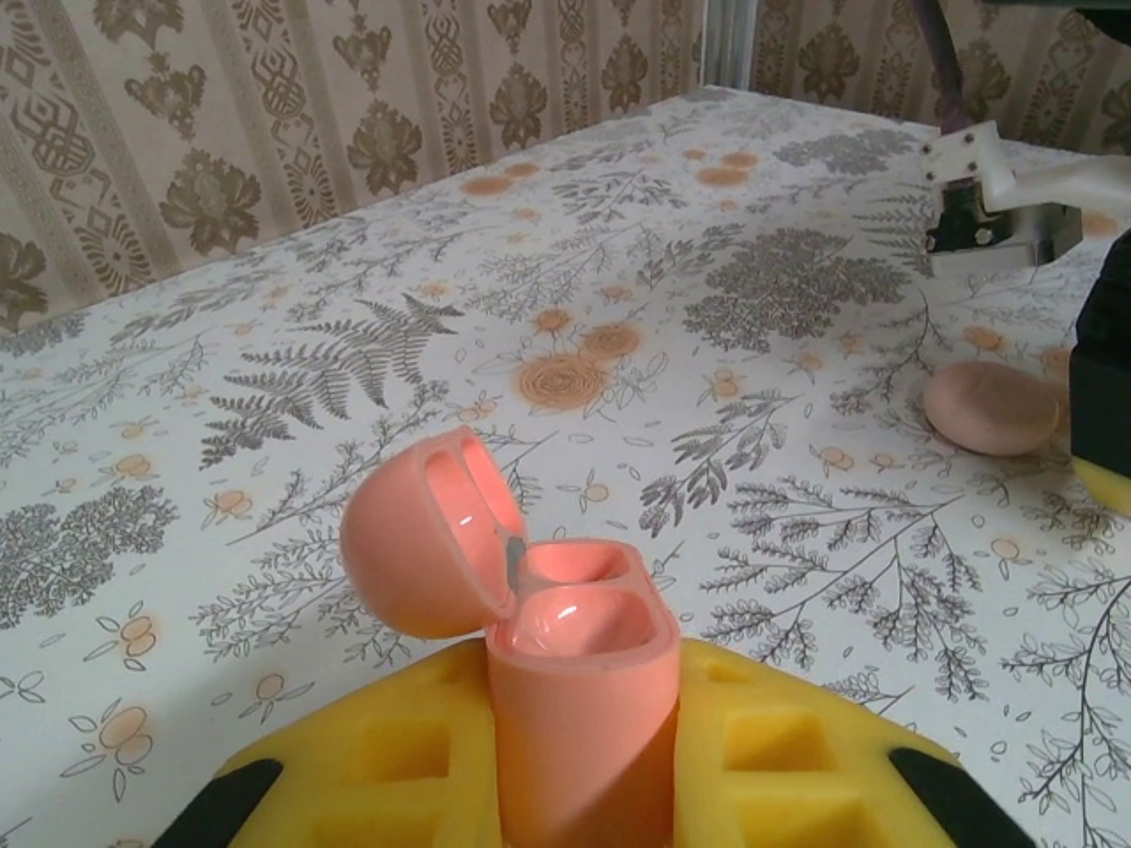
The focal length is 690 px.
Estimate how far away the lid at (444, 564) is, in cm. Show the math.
Real size ≈ 1.9 cm
Endpoints: (392, 459), (477, 628)
Size in pixels = √((477 - 392)² + (628 - 459)²) = 189 px
Distance from the camera = focal length × real size / size in pixels = 690 × 1.9 / 189 = 6.9 cm
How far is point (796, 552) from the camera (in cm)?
24.7
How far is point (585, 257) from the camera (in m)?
0.434
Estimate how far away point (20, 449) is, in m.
0.313
